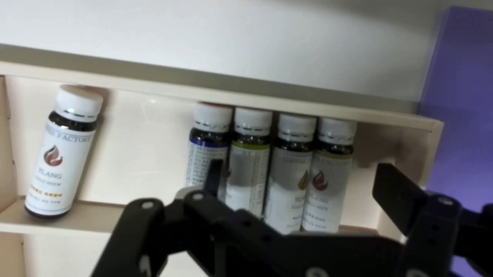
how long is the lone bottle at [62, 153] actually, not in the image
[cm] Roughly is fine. 8
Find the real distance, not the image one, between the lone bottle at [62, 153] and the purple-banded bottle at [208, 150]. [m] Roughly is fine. 0.08
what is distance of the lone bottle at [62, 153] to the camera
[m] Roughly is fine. 0.16
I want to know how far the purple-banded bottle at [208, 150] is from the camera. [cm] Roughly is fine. 16
